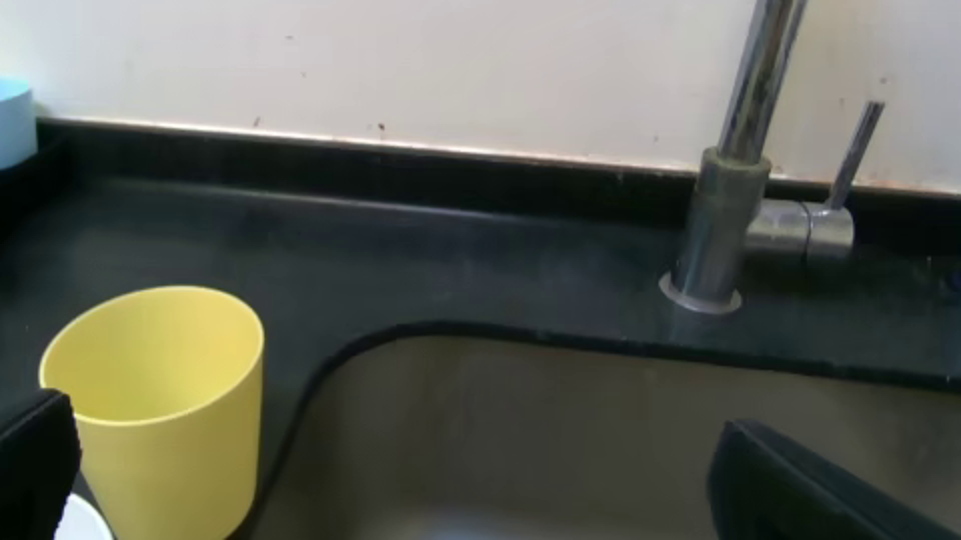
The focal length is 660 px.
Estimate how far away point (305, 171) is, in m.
0.51
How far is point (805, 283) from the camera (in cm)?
42.3
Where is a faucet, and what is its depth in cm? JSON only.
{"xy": [741, 223], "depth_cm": 37.0}
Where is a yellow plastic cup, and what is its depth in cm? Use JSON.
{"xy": [153, 363], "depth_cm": 26.9}
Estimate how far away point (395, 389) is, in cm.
36.0
